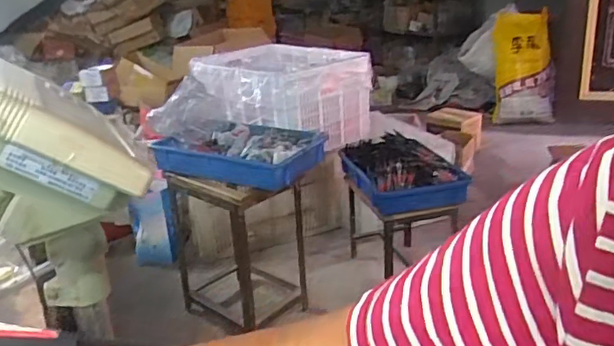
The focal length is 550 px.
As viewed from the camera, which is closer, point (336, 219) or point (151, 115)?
point (151, 115)

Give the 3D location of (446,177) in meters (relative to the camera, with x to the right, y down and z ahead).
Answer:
(0.387, 0.012, 1.526)

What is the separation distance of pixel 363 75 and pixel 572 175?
1.736 meters

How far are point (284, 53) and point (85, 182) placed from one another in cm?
184.3

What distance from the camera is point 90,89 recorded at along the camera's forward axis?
266.0cm

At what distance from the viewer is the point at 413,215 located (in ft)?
5.145

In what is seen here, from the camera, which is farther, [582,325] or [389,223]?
[389,223]

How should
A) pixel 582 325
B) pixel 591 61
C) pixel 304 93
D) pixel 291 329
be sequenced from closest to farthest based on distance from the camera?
pixel 582 325 → pixel 291 329 → pixel 304 93 → pixel 591 61

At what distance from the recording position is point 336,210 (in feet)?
6.914

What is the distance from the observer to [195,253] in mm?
2016

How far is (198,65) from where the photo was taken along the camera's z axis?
2.108 meters

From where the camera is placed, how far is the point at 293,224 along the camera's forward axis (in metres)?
2.102

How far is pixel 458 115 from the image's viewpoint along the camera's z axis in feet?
8.861

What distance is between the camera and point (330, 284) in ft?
6.120

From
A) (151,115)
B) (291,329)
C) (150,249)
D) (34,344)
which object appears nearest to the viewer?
(34,344)

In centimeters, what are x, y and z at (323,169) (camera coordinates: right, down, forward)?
(6.0, -1.3, 204.7)

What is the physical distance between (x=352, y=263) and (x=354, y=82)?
0.634m

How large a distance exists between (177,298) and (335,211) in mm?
690

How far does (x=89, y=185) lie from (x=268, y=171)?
88.8 centimetres

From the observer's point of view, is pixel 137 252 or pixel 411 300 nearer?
pixel 411 300

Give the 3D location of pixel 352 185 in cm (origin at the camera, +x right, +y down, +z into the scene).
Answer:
(14.5, 4.2, 176.2)

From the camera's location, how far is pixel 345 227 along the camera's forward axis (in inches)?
83.97

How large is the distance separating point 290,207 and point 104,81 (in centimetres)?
127.3
